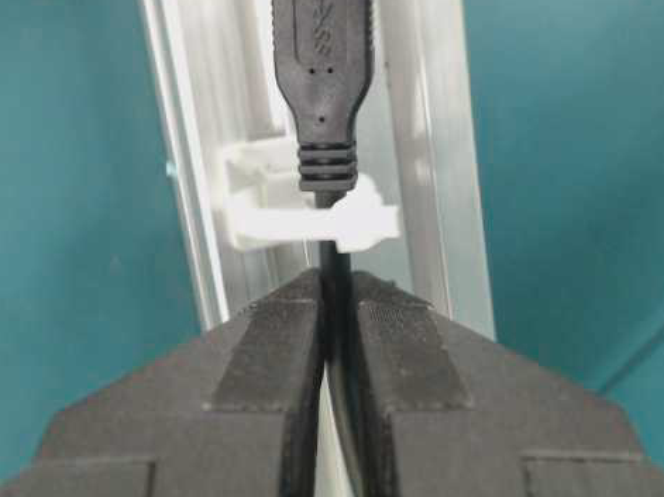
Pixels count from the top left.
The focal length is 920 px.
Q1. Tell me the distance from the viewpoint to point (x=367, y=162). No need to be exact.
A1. around 19cm

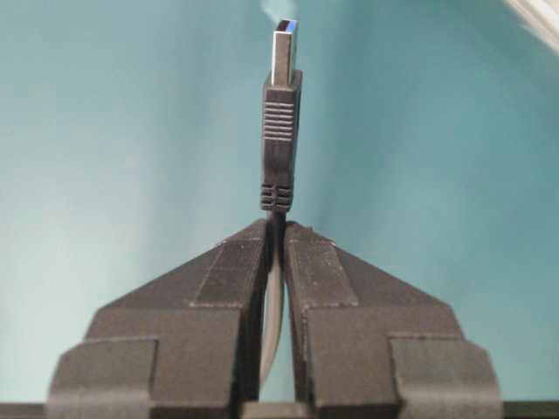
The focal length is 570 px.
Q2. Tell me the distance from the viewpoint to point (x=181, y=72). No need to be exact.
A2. around 23cm

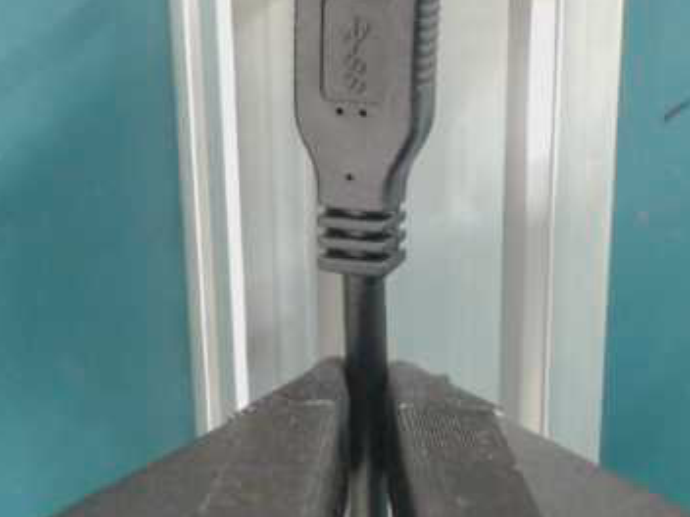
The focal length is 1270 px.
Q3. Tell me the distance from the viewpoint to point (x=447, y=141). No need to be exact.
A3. around 18cm

